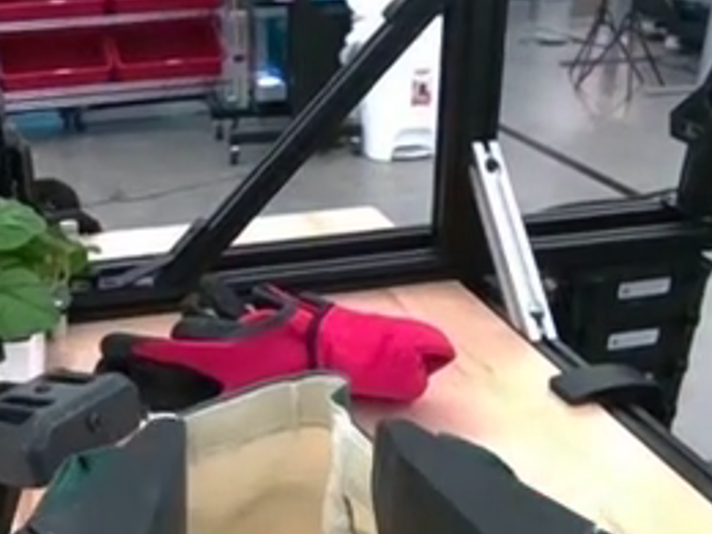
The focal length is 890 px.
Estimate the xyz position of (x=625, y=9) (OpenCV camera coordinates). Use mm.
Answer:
(1330, -1295, 4835)

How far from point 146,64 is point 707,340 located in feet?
8.157

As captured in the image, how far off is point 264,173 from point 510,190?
17.9 cm

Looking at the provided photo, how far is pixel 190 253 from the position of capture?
64.9 centimetres

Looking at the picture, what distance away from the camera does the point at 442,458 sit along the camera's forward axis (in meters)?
0.092

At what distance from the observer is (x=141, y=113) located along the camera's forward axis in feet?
14.598

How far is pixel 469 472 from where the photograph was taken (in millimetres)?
89

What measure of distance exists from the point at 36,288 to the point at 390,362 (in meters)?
0.196

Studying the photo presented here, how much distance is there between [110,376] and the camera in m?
0.289

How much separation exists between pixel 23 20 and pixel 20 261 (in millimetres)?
3637

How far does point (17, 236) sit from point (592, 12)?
5.103 meters

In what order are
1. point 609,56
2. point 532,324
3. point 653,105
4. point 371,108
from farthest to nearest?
point 609,56
point 653,105
point 371,108
point 532,324

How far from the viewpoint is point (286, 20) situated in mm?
3728

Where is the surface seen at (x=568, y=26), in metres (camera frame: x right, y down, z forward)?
(1.121, -1.306, 5.153)

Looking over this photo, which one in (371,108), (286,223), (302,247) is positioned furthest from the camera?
(371,108)

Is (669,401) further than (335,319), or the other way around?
(669,401)

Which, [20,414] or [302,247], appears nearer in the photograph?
[20,414]

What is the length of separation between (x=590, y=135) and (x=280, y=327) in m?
3.562

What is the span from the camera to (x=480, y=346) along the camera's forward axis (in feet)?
1.992

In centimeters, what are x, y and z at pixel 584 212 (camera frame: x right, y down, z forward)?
(18.8, -4.5, 79.4)

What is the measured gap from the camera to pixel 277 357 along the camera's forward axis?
502 millimetres

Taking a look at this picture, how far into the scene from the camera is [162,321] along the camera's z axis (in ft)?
2.046

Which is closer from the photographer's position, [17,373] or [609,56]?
[17,373]
